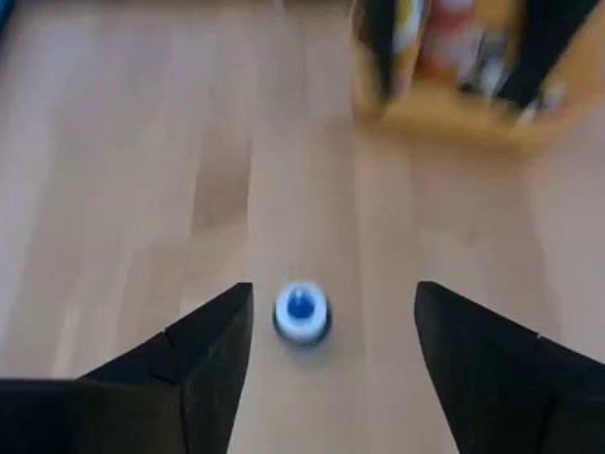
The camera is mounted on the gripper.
Input: Where along the depth axis is the spot at (448, 222), counting from the camera? Roughly is fine.
Output: 34 centimetres
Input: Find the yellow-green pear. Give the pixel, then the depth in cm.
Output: I can't answer that: there isn't a yellow-green pear in the photo.
